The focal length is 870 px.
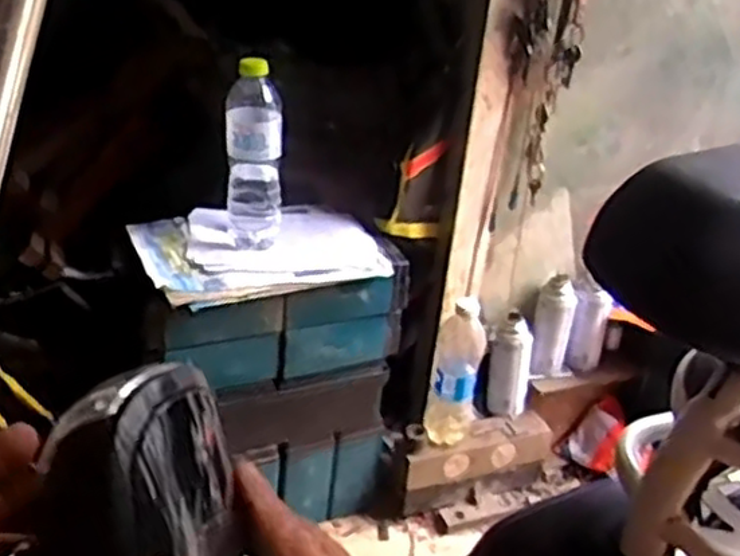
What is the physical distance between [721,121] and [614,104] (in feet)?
0.781

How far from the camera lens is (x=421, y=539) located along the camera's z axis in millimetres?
1262

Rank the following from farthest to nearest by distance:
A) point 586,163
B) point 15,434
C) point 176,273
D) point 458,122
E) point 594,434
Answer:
1. point 594,434
2. point 586,163
3. point 458,122
4. point 176,273
5. point 15,434

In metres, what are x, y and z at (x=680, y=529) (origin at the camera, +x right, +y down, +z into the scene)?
(0.244, 0.198, 0.680)

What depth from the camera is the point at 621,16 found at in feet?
3.730

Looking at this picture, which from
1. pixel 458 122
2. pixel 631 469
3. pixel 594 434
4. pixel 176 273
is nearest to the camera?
pixel 631 469

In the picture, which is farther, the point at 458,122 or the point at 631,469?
the point at 458,122

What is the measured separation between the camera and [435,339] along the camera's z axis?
4.135 ft

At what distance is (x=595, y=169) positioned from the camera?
1.283 metres

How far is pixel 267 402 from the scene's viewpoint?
1.120 metres

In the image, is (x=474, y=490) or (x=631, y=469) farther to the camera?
(x=474, y=490)

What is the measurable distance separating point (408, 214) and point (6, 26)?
0.840 metres

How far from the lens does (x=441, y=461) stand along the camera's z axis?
4.141 feet

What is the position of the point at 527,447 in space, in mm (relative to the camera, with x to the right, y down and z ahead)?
(237, 257, 1313)

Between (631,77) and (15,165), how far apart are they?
0.920 m

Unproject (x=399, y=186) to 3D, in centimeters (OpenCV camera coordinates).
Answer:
(3.9, -12.1, 115.1)

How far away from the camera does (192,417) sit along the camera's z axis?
0.340m

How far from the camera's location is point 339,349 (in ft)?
3.722

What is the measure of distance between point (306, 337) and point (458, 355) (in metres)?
0.236

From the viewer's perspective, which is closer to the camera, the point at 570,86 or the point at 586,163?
the point at 570,86

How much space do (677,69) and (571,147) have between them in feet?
0.639

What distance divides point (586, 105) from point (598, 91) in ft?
0.082

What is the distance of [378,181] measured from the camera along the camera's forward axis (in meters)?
1.173
